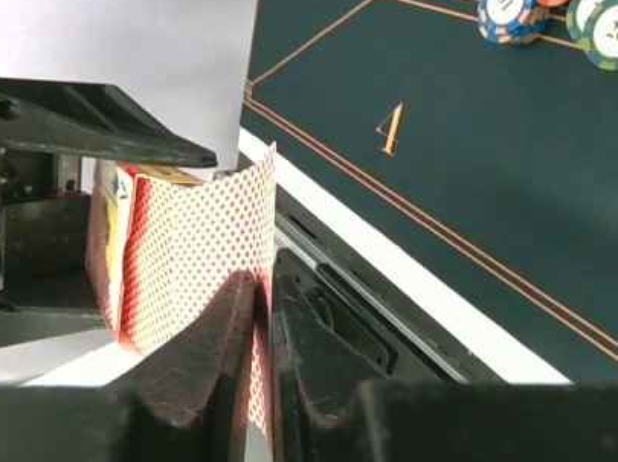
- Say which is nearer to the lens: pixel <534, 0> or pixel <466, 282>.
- Pixel <534, 0>
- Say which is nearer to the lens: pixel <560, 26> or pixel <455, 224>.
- Pixel <560, 26>
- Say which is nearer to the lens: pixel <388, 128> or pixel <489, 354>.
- Pixel <489, 354>
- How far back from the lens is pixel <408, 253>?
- 50.4 cm
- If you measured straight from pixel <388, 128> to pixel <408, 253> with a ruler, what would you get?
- 10.7 cm
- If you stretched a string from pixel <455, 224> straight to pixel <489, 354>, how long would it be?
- 9.6 cm
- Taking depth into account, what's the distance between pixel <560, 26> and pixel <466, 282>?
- 18.7 cm
